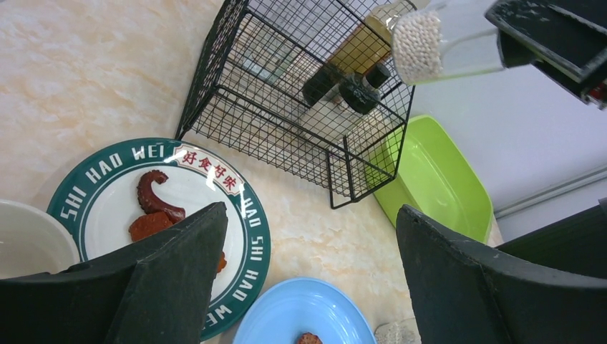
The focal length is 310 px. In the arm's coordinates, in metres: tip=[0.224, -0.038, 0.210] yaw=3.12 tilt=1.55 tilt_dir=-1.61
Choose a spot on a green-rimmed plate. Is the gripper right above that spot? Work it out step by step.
Green-rimmed plate: at (94, 207)
Going straight down, the gripper lands at: (168, 306)
Offset right in the image: about -0.085 m
Offset up in the image: about 0.063 m
Image right, in the arm's axes = (cos(yaw), sin(yaw)) = (cos(3.12), sin(3.12)) = (-1.000, 0.022)
Image up, in the arm's axes = (-sin(yaw), cos(yaw)) = (-0.022, -1.000)
Move = offset right * image right + offset up * image up = -0.085 * (-1.000, 0.022) + 0.063 * (-0.022, -1.000) = (0.084, -0.065) m
Goal = tip + move = (0.224, -0.038) + (0.084, -0.065) = (0.308, -0.103) m
Distance to move = sqrt(0.084^2 + (-0.065)^2) = 0.106 m
Lined up (within 0.02 m)? 0.106 >= 0.02, so no
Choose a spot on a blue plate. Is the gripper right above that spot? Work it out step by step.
Blue plate: at (304, 306)
Going straight down, the gripper lands at: (168, 306)
Offset right in the image: about 0.144 m
Offset up in the image: about 0.022 m
Image right, in the arm's axes = (cos(yaw), sin(yaw)) = (cos(3.12), sin(3.12)) = (-1.000, 0.022)
Image up, in the arm's axes = (-sin(yaw), cos(yaw)) = (-0.022, -1.000)
Move = offset right * image right + offset up * image up = 0.144 * (-1.000, 0.022) + 0.022 * (-0.022, -1.000) = (-0.144, -0.019) m
Goal = tip + move = (0.224, -0.038) + (-0.144, -0.019) = (0.080, -0.057) m
Distance to move = sqrt((-0.144)^2 + (-0.019)^2) = 0.145 m
Lined up (within 0.02 m)? 0.145 >= 0.02, so no
